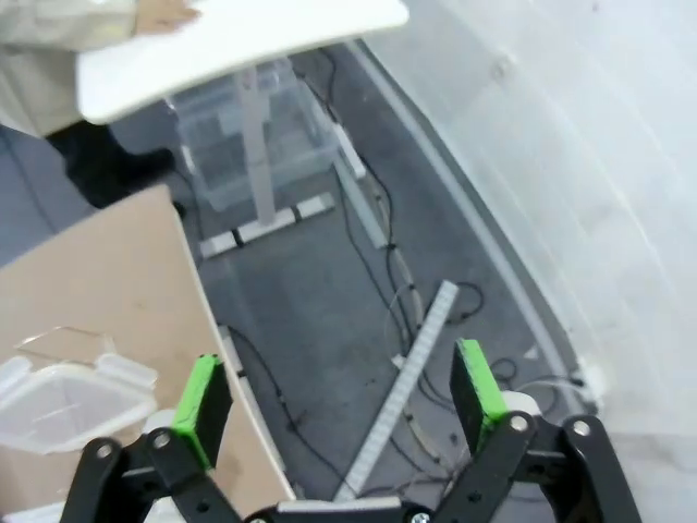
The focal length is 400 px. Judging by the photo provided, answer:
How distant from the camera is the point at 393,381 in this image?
4.199 ft

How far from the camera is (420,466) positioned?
46.43 inches

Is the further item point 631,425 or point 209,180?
point 209,180

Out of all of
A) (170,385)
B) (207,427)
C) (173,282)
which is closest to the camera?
(207,427)

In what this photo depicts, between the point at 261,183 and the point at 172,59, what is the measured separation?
52.5cm

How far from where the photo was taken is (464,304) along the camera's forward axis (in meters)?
1.40

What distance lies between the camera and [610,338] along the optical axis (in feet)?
3.44

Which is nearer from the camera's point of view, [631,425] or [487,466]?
[487,466]

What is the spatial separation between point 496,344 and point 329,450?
0.69 m

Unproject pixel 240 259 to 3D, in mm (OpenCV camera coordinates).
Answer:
(-400, -29, 1364)

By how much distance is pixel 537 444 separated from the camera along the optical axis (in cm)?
8.6

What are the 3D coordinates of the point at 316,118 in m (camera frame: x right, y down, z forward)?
(-0.145, -0.593, 1.487)

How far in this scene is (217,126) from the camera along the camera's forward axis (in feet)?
4.90

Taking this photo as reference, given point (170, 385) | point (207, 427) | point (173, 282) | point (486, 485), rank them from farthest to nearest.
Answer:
point (173, 282), point (170, 385), point (207, 427), point (486, 485)

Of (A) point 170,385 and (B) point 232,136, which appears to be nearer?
(A) point 170,385

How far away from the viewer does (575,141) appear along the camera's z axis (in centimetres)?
92.0

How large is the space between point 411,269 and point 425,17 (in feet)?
3.02

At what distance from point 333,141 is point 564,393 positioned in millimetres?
1332

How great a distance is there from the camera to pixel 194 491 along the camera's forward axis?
72 mm

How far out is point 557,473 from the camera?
8.4cm

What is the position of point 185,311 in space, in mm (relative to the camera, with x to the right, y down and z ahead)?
(-188, 48, 416)

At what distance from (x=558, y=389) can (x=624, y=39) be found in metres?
1.22

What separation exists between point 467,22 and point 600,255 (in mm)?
823
